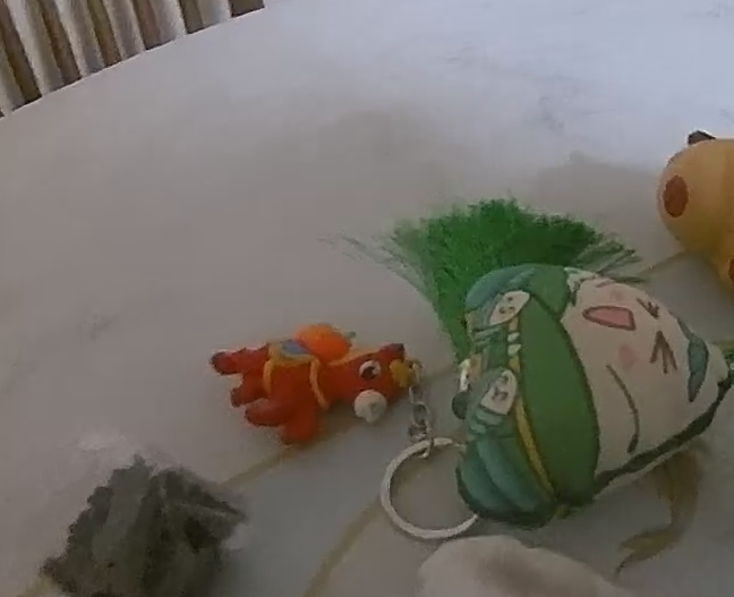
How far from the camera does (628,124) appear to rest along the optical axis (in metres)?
0.318

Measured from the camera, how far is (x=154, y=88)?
1.338 feet

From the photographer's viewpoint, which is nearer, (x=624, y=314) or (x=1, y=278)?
(x=624, y=314)

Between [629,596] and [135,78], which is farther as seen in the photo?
[135,78]

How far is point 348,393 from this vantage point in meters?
0.230

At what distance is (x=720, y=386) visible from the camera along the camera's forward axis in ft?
0.617

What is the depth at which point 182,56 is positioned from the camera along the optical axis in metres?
0.428

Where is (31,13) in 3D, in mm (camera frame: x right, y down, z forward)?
(-409, -343, 911)

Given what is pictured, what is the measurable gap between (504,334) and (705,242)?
0.255 ft

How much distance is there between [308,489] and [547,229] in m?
0.117

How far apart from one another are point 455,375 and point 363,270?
58 millimetres

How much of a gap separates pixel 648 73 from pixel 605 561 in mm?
237

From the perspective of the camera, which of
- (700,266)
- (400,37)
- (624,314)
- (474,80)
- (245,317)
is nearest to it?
(624,314)

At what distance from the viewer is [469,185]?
0.995 ft

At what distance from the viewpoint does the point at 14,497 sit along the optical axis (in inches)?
9.31

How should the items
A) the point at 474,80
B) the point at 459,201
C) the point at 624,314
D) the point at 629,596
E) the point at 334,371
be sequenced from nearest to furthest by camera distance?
the point at 629,596, the point at 624,314, the point at 334,371, the point at 459,201, the point at 474,80

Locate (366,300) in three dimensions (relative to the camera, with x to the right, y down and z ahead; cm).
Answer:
(0.0, 0.1, 26.7)

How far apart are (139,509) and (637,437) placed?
0.118 metres

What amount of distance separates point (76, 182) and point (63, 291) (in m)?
0.074

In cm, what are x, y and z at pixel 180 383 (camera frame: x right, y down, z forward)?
(-5.8, 2.5, 25.7)

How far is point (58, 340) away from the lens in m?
0.284

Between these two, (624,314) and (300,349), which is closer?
(624,314)

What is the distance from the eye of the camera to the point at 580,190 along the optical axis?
0.291 meters
